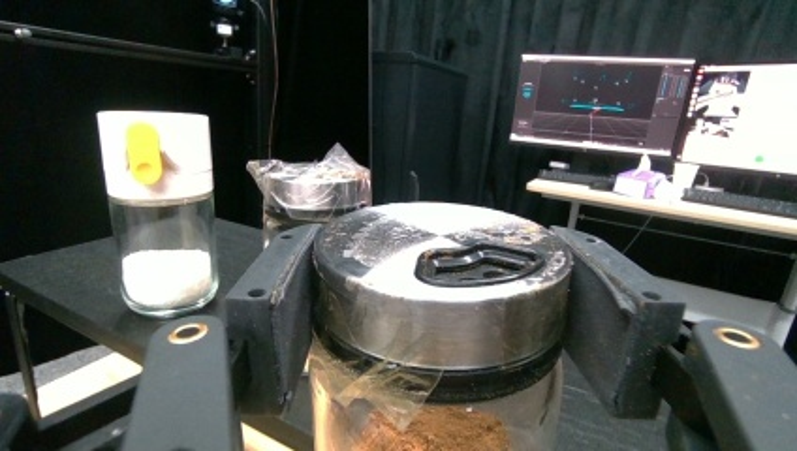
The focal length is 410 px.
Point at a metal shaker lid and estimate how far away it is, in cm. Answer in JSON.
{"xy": [444, 273], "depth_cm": 7.6}
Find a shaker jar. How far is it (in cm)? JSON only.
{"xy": [153, 141], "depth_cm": 21.9}
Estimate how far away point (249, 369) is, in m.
0.069
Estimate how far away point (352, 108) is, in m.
1.452
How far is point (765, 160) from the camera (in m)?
1.369
